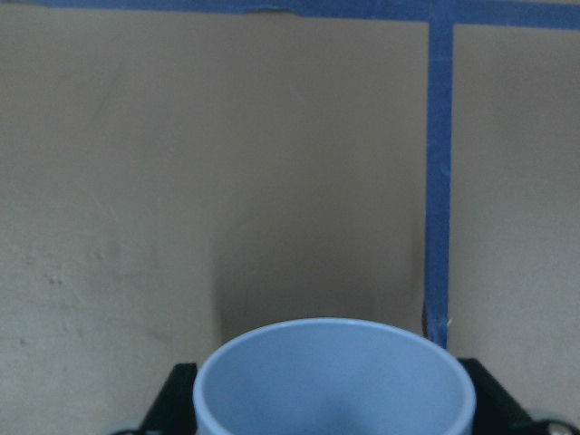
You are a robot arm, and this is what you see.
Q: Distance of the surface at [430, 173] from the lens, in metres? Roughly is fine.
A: 0.16 m
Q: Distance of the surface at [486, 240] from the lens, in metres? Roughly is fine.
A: 0.17 m
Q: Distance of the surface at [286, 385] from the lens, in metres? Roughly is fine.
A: 0.15 m
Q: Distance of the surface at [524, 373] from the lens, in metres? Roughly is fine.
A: 0.17 m
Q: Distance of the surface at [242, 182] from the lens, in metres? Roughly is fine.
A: 0.16 m
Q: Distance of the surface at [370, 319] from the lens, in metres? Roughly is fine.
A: 0.16 m
